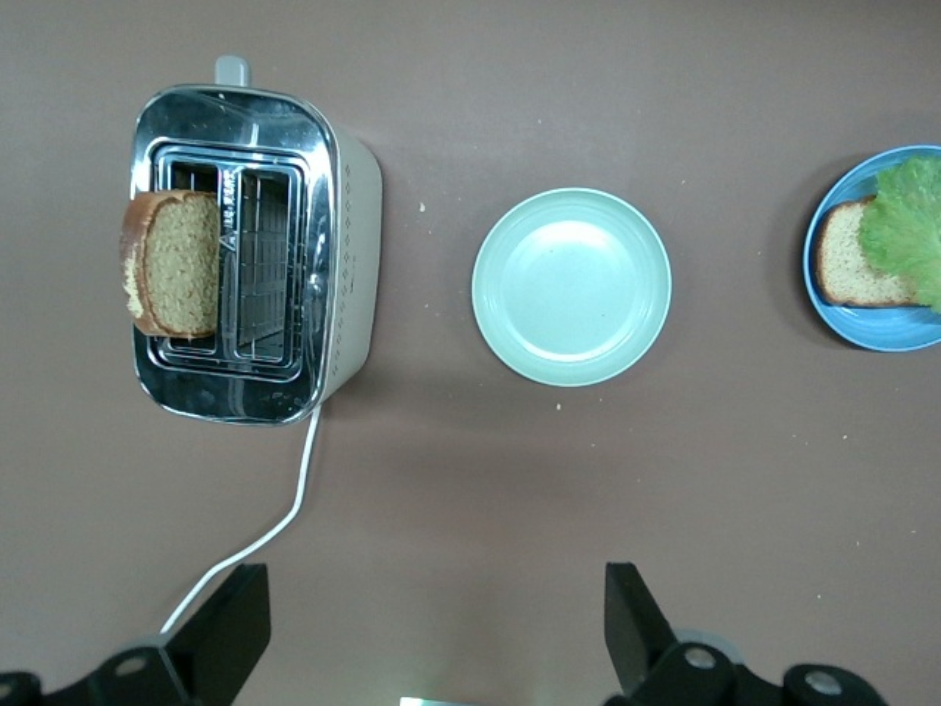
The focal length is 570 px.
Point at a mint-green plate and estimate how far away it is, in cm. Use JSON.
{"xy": [572, 289], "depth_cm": 58.6}
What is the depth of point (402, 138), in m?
0.57
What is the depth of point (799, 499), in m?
0.63
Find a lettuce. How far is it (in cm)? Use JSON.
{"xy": [912, 219], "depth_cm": 52.6}
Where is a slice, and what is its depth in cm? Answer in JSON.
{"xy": [850, 274], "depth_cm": 55.6}
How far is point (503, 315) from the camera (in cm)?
59.1
